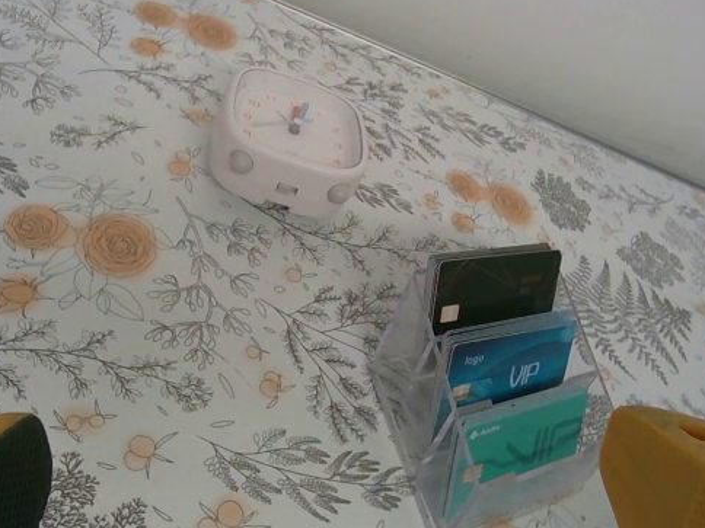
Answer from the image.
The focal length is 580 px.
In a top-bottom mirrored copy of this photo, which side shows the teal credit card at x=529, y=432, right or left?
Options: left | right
right

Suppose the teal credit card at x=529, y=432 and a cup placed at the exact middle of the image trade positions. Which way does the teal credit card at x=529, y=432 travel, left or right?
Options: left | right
left

